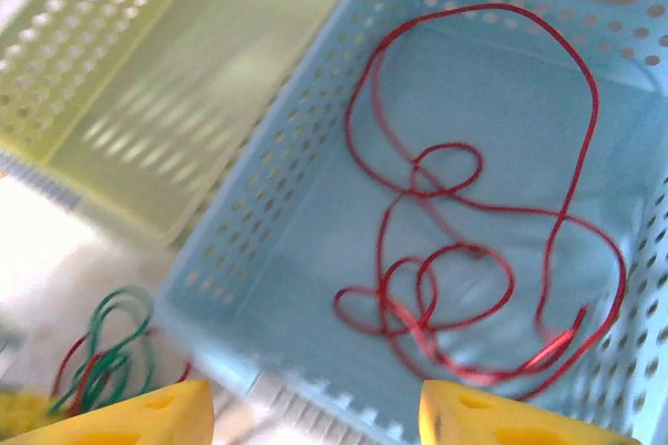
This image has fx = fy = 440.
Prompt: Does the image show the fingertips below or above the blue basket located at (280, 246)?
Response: The fingertips appear below the blue basket located at (280, 246) in the image.

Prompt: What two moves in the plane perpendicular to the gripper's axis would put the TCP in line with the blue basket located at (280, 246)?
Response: To center the blue basket located at (280, 246) on the tool axis, the gripper moves 22 millimetres left and 59 millimetres down.

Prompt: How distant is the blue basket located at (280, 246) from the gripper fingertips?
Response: About 201 millimetres from the blue basket located at (280, 246).

